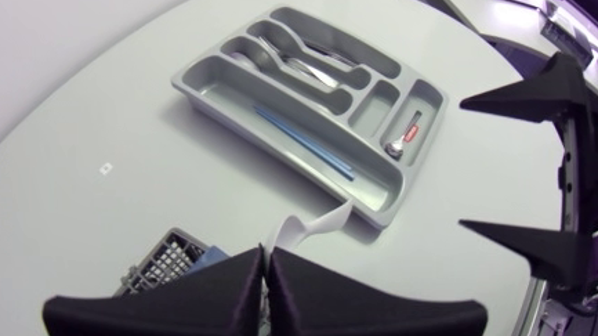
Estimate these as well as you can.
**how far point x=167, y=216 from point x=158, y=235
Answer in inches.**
Approximately 1.1 inches

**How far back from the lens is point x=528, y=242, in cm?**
Approximately 13.6 centimetres

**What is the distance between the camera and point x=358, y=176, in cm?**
Approximately 42.4 centimetres

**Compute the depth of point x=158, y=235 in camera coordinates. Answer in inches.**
Approximately 14.0 inches

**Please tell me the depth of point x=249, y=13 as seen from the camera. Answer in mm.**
Approximately 622 millimetres

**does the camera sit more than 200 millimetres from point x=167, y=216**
Yes

